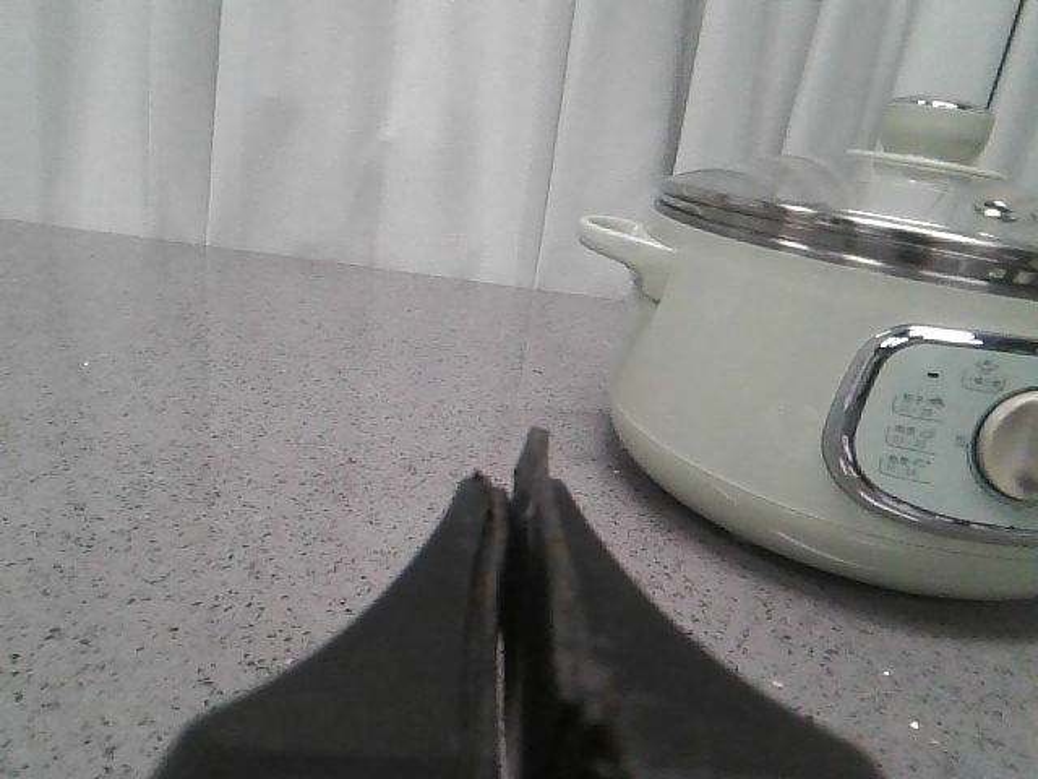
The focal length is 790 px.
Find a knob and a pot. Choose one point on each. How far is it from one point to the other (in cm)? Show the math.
Knob: pixel (1007, 437), depth ≈ 27.1 cm
Pot: pixel (823, 385), depth ≈ 29.4 cm
Offset in the image plane ≈ 5.6 cm
Depth offset = 29.4 - 27.1 = 2.3 cm
Distance = √(offset in the image plane² + depth offset²) = √(5.6² + 2.3²) = 6.1 cm
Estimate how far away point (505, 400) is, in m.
0.479
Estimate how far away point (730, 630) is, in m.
0.287
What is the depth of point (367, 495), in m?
0.344
